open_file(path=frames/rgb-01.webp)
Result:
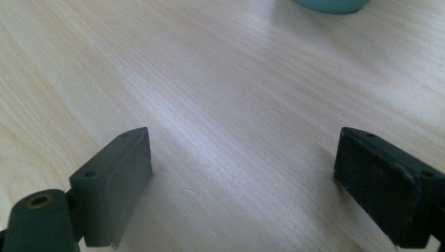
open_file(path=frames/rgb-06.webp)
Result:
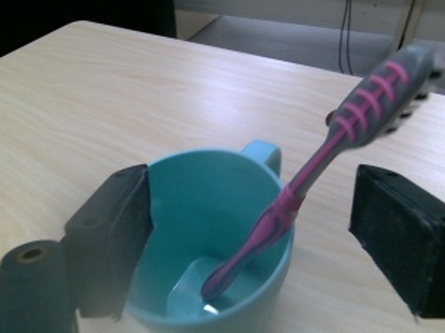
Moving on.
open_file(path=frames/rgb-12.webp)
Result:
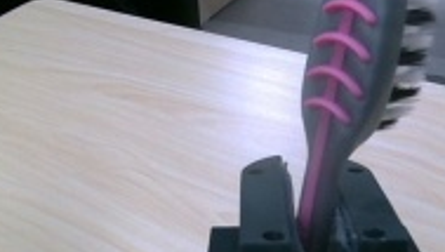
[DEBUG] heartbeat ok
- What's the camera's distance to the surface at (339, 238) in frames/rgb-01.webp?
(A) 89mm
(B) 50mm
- A
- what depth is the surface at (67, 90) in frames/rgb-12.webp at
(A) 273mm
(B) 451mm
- B
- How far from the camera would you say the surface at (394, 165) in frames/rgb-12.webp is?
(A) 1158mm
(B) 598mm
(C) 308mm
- C
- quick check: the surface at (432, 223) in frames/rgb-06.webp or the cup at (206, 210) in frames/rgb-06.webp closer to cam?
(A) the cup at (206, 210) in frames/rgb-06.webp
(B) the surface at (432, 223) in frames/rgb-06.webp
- B
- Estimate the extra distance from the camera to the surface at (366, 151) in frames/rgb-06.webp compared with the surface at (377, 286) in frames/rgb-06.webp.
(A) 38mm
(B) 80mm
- B
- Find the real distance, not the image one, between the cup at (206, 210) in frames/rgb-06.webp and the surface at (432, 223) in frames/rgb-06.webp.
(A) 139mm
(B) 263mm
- A
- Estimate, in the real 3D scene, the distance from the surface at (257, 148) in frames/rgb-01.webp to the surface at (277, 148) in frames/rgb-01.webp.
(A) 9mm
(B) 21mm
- A
